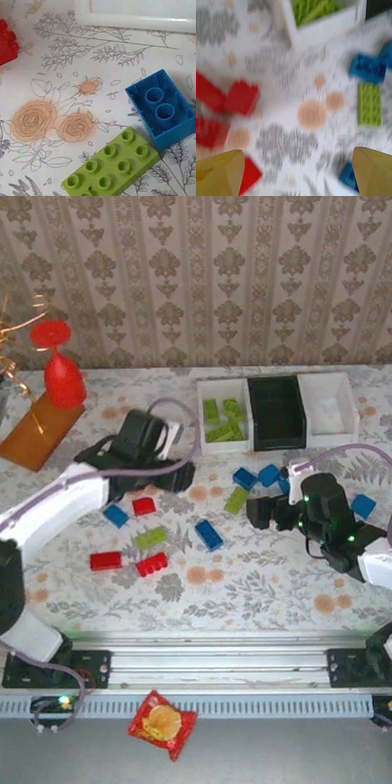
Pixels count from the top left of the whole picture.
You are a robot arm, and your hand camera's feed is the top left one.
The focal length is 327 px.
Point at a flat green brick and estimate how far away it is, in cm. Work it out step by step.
Location: (109, 171)
Opposite edges: (95, 153), (125, 189)
Size in pixels = √((125 − 95)² + (189 − 153)²) = 47 px
True size ≈ 3.3 cm
Distance from the camera = focal length × true size / size in pixels = 327 × 3.3 / 47 = 23.0 cm
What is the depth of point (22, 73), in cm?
30.3
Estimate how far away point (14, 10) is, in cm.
35.6
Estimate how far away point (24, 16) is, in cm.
34.6
